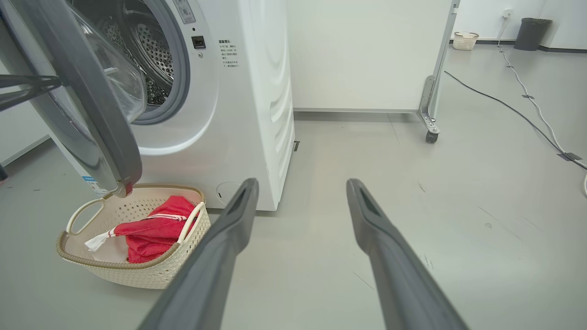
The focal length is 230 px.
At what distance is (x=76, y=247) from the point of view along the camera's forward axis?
0.463m

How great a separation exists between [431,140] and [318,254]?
696 mm

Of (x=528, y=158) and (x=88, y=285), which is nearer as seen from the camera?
(x=88, y=285)

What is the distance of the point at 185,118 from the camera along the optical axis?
1.613ft

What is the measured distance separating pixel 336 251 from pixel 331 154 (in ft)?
1.467

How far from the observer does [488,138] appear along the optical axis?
0.900 metres

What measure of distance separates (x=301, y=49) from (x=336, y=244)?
2.511 feet

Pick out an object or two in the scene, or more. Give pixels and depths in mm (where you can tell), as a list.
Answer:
- door (91, 119): 223 mm
- castor (430, 137): 888 mm
- cream basket (137, 270): 422 mm
- dark bin (530, 32)
- white panel (367, 55): 866 mm
- steel drum (156, 50)

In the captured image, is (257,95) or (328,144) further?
(328,144)

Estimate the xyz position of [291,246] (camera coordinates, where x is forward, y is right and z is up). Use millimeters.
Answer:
(573, -4, -158)

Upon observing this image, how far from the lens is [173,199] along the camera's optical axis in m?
0.556

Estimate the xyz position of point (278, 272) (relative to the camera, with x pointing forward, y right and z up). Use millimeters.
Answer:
(519, -34, -204)

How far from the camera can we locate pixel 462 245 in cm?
53.4

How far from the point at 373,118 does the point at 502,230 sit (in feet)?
2.362

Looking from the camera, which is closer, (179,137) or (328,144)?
(179,137)

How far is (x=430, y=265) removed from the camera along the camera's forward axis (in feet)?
1.642

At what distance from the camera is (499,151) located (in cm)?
82.3

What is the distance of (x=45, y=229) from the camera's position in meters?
0.672
